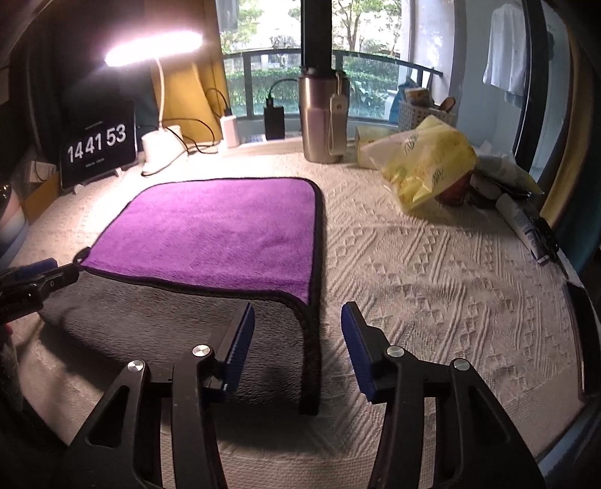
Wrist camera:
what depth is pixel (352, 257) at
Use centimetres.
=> 21.1 centimetres
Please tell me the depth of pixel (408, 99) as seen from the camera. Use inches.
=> 13.3 inches
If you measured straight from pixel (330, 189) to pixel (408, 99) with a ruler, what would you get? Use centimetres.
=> 26.1 centimetres
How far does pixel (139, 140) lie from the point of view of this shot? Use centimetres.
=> 43.6 centimetres
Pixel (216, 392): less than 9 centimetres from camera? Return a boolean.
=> true
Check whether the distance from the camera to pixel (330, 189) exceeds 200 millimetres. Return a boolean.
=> true
